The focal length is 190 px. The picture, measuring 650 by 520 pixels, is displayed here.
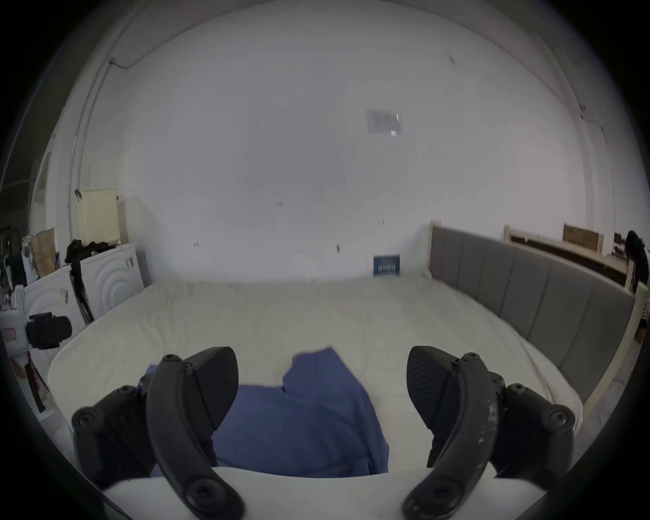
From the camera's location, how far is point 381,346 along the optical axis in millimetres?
533

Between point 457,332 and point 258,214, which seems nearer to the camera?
point 457,332

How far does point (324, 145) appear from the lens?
3.278ft

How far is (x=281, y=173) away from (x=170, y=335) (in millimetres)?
1001

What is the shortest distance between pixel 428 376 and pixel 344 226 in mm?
1082

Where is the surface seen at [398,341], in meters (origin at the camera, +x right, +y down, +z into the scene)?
(0.231, 0.254, 0.539)

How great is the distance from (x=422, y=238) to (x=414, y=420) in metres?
1.078

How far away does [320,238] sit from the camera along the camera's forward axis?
113.8 centimetres

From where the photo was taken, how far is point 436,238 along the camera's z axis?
99.4 cm

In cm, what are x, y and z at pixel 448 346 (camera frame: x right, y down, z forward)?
(37.5, 26.2, 47.0)

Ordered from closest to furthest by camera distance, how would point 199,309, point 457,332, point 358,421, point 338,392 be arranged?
point 358,421 → point 338,392 → point 457,332 → point 199,309

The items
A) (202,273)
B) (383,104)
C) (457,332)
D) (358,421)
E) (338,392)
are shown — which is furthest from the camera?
(202,273)

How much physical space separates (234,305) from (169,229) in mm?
900

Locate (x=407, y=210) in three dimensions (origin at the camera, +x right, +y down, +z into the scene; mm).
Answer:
(513, -312, 1098)

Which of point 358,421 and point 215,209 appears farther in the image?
point 215,209

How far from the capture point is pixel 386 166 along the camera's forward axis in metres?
1.031

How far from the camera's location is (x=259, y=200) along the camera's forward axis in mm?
1076

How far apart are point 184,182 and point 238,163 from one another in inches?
17.56

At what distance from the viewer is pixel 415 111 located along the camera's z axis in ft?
3.025

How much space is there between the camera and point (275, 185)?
1057 mm

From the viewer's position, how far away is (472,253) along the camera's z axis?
670 mm

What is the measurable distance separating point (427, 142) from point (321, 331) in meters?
1.267
